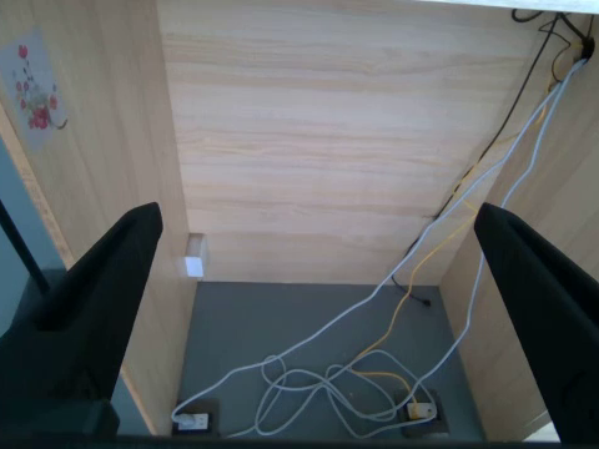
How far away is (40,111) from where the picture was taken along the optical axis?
13.27 inches

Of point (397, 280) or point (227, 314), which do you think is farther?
point (397, 280)

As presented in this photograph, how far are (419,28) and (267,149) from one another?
35.4cm

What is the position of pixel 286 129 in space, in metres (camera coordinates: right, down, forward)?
(-0.026, -0.185, 0.848)

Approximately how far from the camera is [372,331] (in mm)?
1112

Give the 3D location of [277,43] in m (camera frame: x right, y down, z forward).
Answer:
(-0.037, -0.306, 0.730)

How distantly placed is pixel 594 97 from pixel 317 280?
0.745m

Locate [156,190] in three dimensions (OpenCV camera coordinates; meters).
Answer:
(-0.236, -0.054, 0.700)

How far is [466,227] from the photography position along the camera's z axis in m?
1.075

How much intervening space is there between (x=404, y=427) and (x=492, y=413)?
20.0cm

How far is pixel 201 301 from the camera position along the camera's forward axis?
1.109 meters

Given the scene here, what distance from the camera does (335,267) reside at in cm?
116.1

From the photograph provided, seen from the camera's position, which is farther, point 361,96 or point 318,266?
point 318,266

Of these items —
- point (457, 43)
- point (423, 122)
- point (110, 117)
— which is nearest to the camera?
point (110, 117)

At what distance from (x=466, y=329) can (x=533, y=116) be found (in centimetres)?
53.4

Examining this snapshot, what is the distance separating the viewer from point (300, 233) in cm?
106.1

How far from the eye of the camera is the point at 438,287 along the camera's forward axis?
1216mm

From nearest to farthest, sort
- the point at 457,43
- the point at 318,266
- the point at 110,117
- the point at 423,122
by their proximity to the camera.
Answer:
the point at 110,117 < the point at 457,43 < the point at 423,122 < the point at 318,266

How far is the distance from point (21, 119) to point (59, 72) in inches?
3.00

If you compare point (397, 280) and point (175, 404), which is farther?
point (397, 280)

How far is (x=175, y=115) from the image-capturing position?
2.643ft

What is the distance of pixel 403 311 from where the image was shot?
1159 mm

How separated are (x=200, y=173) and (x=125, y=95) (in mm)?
371
